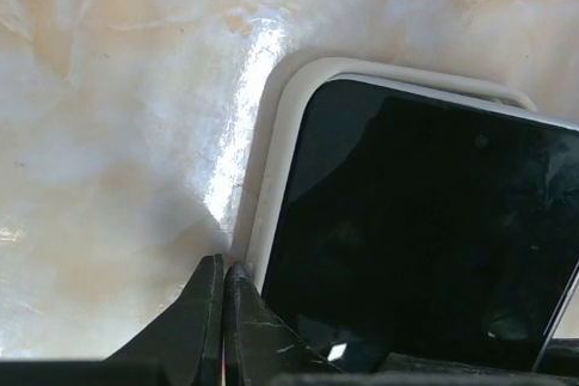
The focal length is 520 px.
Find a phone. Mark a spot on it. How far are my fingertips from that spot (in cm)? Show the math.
Where the fingertips would meet: at (221, 274), depth ≈ 14.9 cm
Phone: at (438, 197), depth ≈ 13.8 cm
Ahead = object depth − fingertip depth = 13.8 − 14.9 = -1.1 cm
Right of the fingertips ≈ 5.8 cm
Down from the fingertips ≈ -2.2 cm
Distance = √(ahead² + right² + down²) = √((-1.1)² + 5.8² + (-2.2)²) = 6.3 cm
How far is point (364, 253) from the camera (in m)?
0.144
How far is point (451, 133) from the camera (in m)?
0.133
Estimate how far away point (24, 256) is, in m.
0.134
